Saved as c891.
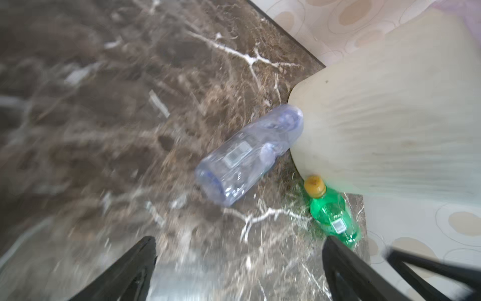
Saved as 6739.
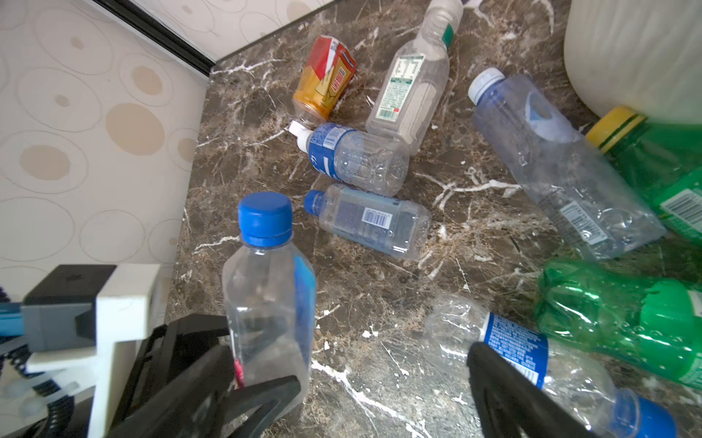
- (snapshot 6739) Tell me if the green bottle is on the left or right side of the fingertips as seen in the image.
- right
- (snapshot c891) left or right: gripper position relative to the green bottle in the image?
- left
